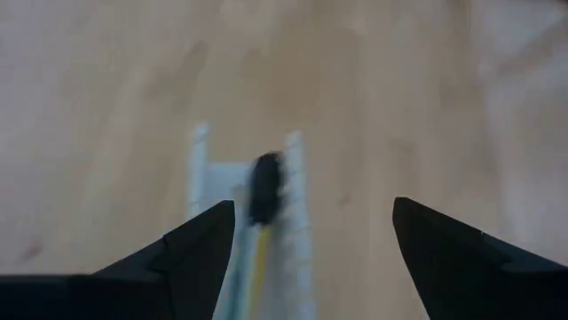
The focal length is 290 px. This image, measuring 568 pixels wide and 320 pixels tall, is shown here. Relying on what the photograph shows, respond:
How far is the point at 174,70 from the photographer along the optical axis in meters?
0.198

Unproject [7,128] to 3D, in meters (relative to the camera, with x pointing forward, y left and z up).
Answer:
(0.157, 0.154, 0.019)

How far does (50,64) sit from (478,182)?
32.1cm

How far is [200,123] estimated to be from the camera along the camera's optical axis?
7.44 inches

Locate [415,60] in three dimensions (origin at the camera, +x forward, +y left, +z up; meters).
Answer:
(0.271, -0.123, 0.097)

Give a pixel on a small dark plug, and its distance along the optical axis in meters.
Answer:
(265,186), 0.171 meters

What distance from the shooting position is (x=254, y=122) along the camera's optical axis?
7.87 inches

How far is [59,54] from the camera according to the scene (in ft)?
0.590

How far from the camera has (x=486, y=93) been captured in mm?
282

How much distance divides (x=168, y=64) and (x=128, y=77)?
0.090ft

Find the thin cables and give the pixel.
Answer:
(257, 266)

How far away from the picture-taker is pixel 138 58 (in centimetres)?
19.4

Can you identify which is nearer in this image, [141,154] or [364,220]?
[141,154]

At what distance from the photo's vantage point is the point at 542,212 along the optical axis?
244mm

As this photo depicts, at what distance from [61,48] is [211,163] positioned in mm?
121

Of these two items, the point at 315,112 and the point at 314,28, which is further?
the point at 314,28

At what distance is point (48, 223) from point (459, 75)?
344mm

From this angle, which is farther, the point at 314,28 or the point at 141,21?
the point at 314,28

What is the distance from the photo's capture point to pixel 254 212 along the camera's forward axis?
0.553 ft
